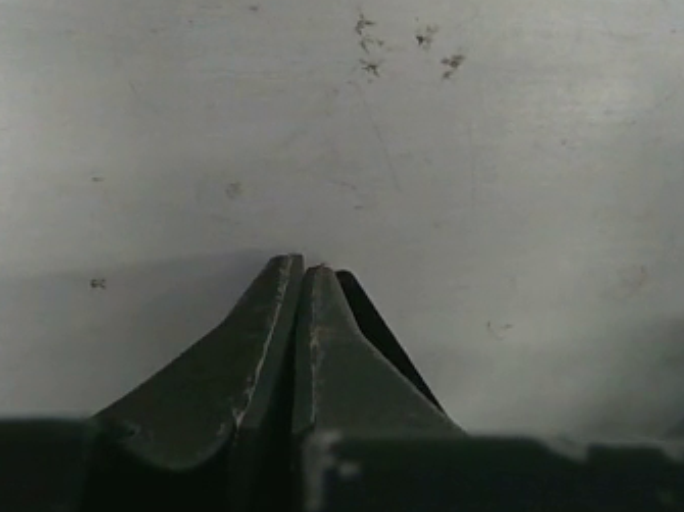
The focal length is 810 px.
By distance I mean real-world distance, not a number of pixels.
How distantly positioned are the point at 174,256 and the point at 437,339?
0.06m

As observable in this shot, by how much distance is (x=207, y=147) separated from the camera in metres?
0.14

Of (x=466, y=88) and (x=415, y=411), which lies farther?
(x=466, y=88)

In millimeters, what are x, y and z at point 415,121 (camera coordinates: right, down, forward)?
(14, -25, 149)

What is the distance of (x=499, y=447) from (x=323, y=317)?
0.08 metres

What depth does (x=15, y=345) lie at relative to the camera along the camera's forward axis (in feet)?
0.47

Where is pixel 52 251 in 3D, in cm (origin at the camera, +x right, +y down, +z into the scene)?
(-5.0, -0.1, 13.8)

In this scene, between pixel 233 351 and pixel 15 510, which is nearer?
pixel 15 510

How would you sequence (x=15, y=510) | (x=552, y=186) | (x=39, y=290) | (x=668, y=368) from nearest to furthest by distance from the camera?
(x=15, y=510) → (x=39, y=290) → (x=552, y=186) → (x=668, y=368)

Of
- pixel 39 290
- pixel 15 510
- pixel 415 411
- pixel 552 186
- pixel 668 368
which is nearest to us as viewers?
pixel 15 510

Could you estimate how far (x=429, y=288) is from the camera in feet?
0.54

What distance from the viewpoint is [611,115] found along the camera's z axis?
6.31 inches

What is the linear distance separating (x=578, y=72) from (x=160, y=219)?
84mm

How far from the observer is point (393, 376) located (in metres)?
0.09

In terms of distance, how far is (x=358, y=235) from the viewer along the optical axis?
6.06 inches

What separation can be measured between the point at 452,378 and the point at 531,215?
0.126 ft

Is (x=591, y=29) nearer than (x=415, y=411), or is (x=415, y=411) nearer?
(x=415, y=411)

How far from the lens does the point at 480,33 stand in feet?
0.48

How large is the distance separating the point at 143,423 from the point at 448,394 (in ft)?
0.35

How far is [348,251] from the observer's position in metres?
0.15

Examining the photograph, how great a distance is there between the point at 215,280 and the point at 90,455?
0.11 meters

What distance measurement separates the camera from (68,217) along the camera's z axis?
13.7 cm

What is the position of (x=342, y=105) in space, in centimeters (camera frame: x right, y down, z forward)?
(0.0, -2.7, 14.3)
